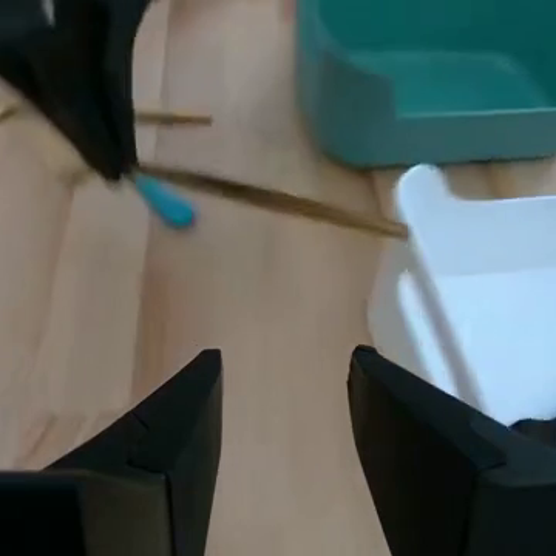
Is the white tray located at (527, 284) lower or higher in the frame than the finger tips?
Higher.

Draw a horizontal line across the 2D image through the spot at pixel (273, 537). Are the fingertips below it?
No.

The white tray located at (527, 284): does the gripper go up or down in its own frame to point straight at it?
Down.

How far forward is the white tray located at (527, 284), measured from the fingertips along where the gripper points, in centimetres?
15.8 cm.

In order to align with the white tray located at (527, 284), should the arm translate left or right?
Right.

